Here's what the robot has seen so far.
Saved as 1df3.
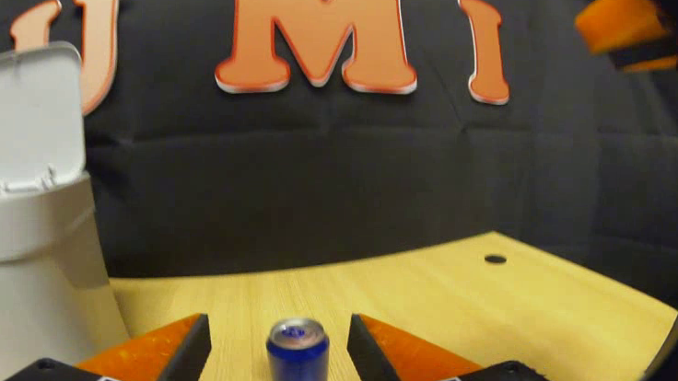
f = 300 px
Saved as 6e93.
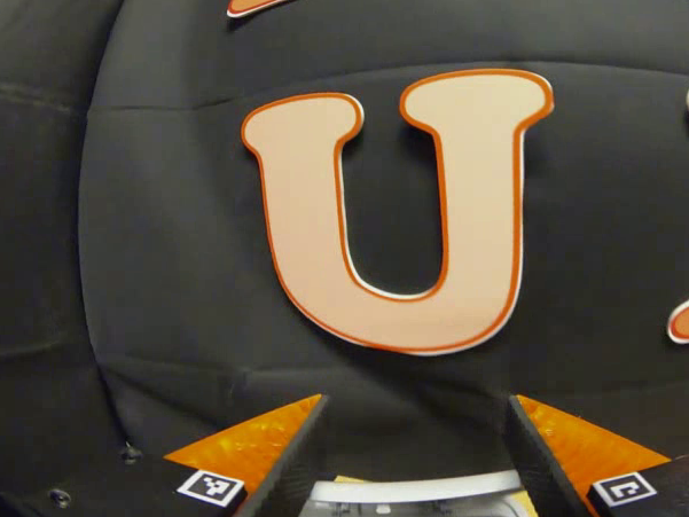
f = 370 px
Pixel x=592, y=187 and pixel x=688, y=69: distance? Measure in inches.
8.0 in
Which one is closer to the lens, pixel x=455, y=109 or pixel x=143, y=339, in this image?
Pixel x=455, y=109
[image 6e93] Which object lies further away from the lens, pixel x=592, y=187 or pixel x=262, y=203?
Pixel x=262, y=203
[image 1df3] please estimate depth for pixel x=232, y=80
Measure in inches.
16.9 in
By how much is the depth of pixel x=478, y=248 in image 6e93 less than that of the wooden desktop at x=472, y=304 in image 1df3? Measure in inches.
5.1 in
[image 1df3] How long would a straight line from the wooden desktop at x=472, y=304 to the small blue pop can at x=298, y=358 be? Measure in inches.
14.0 in
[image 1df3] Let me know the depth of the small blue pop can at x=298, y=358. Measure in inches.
9.5 in
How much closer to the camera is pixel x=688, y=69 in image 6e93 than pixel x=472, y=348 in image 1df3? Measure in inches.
5.6 in
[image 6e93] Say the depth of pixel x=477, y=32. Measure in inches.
11.8 in
